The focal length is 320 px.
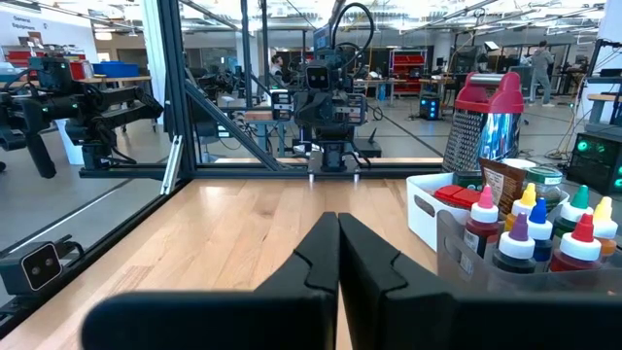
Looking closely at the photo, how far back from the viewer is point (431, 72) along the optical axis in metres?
4.858

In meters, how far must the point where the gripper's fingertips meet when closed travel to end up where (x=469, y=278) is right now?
0.275

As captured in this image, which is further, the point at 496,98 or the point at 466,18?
the point at 466,18

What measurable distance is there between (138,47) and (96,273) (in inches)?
203.17

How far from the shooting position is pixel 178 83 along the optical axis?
71.3cm

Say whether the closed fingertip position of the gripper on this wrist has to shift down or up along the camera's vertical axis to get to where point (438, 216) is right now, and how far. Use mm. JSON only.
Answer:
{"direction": "down", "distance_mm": 35}

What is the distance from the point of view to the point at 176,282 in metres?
0.396

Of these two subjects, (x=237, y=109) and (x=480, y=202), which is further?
(x=237, y=109)

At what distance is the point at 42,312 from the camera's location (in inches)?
13.79

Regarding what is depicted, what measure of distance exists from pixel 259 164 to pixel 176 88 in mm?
264

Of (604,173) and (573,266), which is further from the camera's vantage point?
(604,173)

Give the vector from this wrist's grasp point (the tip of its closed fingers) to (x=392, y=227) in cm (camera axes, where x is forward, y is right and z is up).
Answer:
(41.7, 12.8, -7.2)

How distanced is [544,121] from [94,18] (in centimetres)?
695.5

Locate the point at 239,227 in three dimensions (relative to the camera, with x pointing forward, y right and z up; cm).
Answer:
(53.7, -11.8, -9.1)

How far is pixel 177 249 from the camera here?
472 mm

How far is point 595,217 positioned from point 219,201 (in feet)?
1.898

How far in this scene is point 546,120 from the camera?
5.064 metres

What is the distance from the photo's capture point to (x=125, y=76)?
4.463 metres

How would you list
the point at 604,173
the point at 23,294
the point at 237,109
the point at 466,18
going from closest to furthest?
the point at 23,294
the point at 237,109
the point at 604,173
the point at 466,18

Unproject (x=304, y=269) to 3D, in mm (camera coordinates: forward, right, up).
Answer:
(66, -1, -20)

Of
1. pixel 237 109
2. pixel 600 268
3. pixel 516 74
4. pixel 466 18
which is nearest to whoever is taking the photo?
pixel 600 268

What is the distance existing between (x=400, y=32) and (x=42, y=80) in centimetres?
490.9

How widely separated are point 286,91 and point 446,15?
190.80 inches

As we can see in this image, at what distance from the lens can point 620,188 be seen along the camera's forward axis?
2.798 m

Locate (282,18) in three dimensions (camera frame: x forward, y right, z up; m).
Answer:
(4.227, -0.358, 2.080)

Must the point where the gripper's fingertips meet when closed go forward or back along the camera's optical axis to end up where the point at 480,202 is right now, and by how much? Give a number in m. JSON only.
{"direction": "forward", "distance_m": 0.255}

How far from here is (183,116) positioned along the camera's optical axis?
735mm
